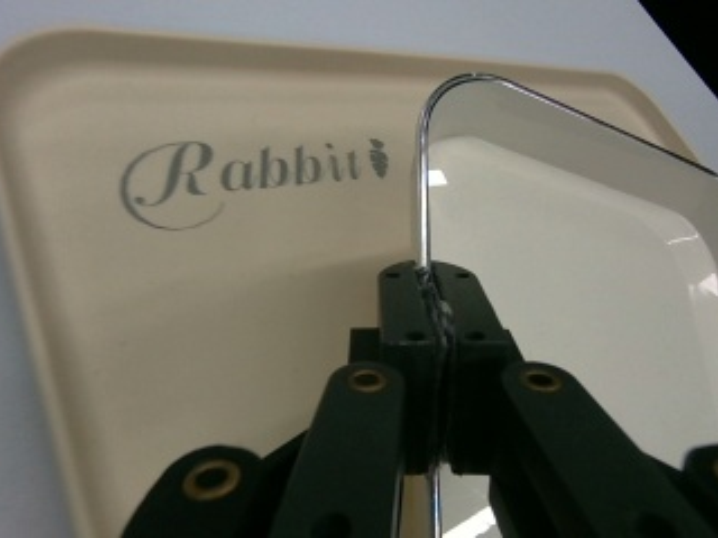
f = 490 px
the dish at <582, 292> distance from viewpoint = 17.7 centimeters.
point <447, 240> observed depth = 16.1 centimeters.
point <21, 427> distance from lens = 10.8 centimeters.
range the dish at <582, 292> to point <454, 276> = 9.8 centimeters.
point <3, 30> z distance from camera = 15.6 centimeters.
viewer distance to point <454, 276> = 10.2 centimeters.
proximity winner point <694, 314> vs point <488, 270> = Point <488, 270>.
